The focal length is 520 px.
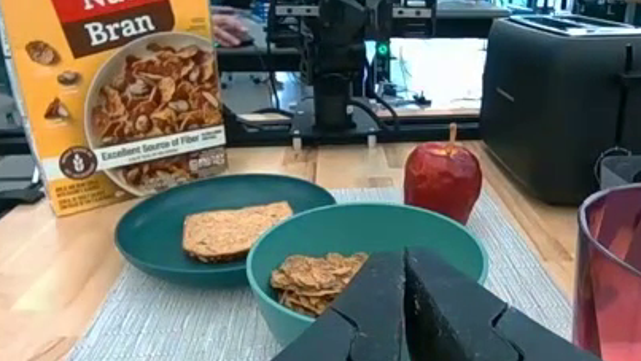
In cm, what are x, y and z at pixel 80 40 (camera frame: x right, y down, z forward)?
(-24.2, -14.2, 53.7)

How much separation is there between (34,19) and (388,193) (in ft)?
1.314

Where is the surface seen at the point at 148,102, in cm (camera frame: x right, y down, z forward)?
(-19.1, -8.8, 59.0)

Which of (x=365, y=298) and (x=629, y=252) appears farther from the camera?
(x=629, y=252)

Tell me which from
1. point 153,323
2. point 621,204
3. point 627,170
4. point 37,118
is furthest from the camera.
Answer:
point 37,118

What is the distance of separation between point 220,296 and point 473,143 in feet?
1.555

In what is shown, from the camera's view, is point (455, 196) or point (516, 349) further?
point (455, 196)

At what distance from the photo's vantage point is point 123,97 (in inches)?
22.64

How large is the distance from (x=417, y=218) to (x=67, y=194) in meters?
0.388

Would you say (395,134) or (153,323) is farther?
(395,134)

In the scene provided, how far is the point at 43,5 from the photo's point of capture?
0.510 meters

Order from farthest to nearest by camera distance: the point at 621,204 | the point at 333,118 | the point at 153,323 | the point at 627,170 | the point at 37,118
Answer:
the point at 333,118
the point at 37,118
the point at 627,170
the point at 153,323
the point at 621,204

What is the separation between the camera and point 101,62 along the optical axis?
55.4 cm

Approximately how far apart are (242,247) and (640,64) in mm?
406

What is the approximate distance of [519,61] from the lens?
0.553 meters

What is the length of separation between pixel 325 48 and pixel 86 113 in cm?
30.8

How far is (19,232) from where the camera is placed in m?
0.536

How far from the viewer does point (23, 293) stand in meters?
0.434

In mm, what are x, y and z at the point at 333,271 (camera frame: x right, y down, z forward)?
(10, 62, 353)

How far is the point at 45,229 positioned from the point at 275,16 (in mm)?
328

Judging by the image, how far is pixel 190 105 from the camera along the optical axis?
616mm

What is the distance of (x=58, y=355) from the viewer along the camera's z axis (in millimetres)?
360

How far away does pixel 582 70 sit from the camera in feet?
1.537
